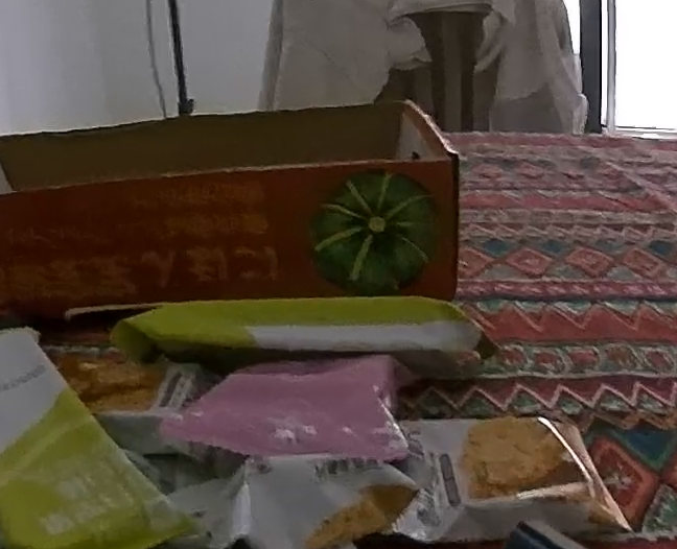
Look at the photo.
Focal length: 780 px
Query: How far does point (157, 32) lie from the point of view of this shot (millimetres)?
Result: It's about 1909 mm away.
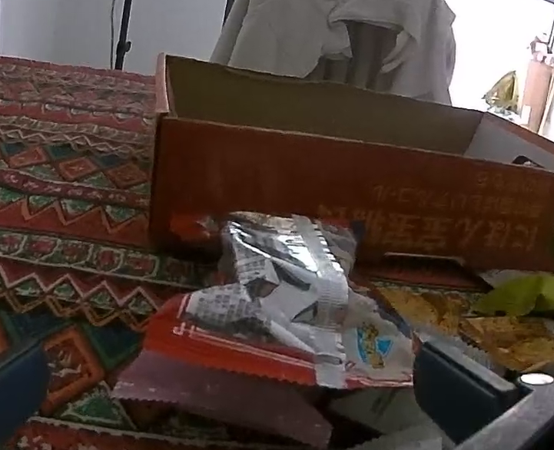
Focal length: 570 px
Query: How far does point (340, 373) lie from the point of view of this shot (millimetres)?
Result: It's about 174 mm away.
